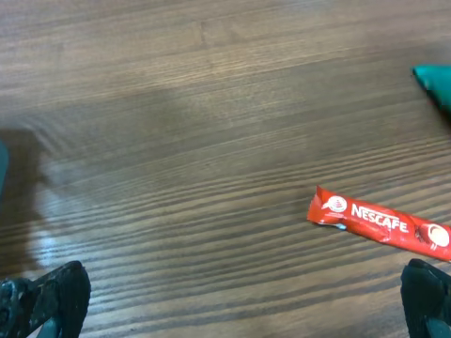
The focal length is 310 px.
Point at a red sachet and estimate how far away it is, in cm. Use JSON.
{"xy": [391, 226], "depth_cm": 24.4}
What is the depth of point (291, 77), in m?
0.333
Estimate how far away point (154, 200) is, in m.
0.259
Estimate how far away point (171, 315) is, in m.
0.216
